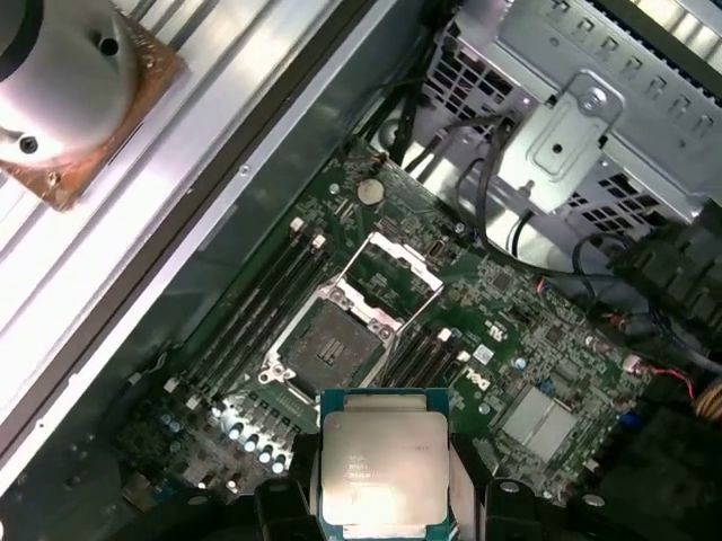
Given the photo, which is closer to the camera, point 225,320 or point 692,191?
point 692,191

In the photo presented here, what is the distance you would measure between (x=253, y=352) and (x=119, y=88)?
8.74 inches

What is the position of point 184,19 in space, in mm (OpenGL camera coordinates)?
(-143, 210, -363)

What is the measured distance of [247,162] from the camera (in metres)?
0.192

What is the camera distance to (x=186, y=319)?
316 millimetres

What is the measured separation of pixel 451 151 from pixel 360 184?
84 mm

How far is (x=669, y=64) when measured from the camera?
0.893 ft

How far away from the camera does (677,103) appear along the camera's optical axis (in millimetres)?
271

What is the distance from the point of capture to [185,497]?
0.103 m

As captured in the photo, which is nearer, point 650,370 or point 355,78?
point 355,78

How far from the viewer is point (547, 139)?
0.877 feet

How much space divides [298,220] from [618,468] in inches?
11.38

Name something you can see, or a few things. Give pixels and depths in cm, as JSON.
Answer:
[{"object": "copper plate", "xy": [150, 76], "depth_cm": 35.1}, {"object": "cpu", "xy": [384, 469], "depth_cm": 14.9}, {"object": "motherboard socket", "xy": [335, 346], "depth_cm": 33.9}]

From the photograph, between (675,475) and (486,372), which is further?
(486,372)

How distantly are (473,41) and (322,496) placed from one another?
261mm

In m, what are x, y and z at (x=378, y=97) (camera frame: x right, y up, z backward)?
(0.016, 0.141, -0.355)

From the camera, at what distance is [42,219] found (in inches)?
13.99

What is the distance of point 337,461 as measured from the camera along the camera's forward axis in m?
0.150
